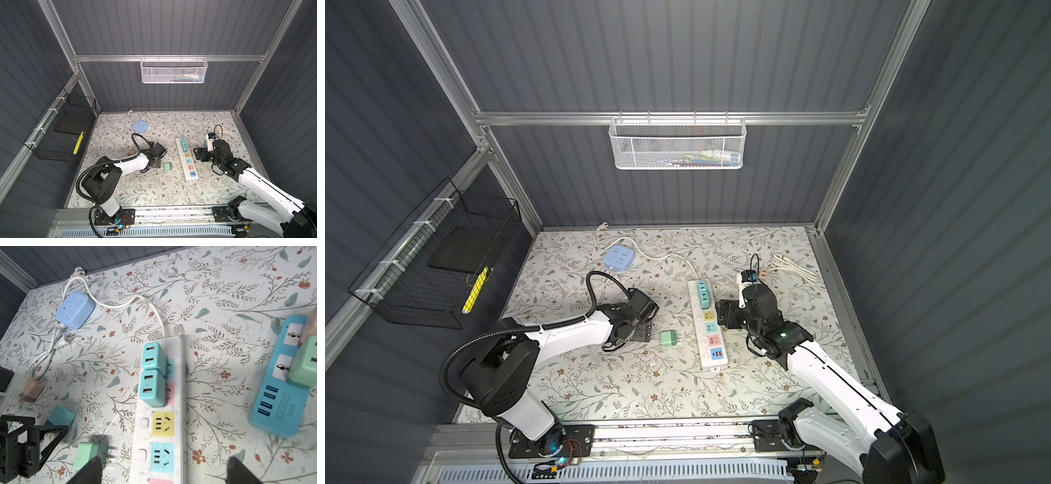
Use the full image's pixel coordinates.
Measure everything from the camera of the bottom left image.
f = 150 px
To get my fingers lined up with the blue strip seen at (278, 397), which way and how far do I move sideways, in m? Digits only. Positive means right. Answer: 0.145
